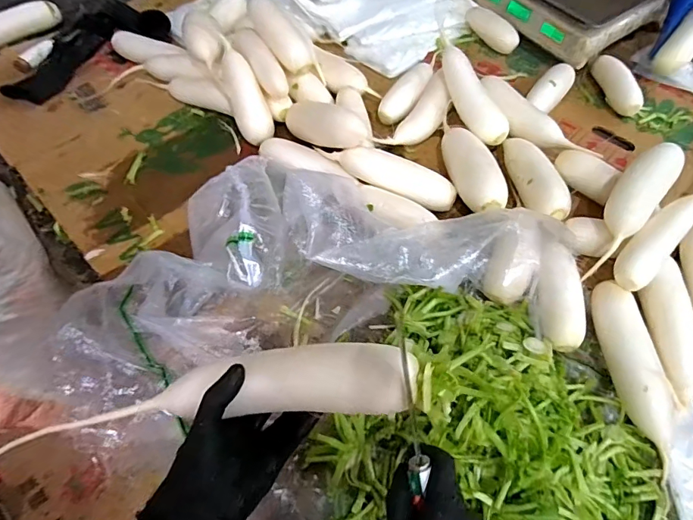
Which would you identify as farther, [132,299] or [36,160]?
[36,160]

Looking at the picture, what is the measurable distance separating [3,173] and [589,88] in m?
1.07

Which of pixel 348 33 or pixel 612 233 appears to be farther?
pixel 348 33

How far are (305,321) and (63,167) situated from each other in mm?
518

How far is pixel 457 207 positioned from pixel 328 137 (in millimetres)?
229

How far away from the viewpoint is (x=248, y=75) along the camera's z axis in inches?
30.73

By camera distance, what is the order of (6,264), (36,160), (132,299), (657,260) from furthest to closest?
(36,160), (6,264), (132,299), (657,260)

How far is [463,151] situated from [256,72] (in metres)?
0.37

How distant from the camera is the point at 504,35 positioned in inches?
35.22

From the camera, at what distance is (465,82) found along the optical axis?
72.4 cm

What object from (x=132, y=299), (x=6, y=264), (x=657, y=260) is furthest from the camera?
(x=6, y=264)

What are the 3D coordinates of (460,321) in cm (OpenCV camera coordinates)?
(14.6, 7.8, 56.3)

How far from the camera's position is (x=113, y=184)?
0.80 meters

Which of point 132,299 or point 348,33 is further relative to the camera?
point 348,33

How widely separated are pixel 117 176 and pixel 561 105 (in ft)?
2.60

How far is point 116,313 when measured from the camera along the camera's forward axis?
1.978 ft

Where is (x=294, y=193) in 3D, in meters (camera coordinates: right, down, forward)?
(-0.059, -0.081, 0.579)

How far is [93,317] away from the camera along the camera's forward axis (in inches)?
22.69

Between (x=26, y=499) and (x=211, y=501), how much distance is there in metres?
1.44

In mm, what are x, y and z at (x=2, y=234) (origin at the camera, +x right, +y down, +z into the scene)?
(-465, -34, 706)

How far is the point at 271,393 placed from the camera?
0.37 meters

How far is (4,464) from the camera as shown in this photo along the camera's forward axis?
57.05 inches

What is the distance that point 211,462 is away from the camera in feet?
1.14
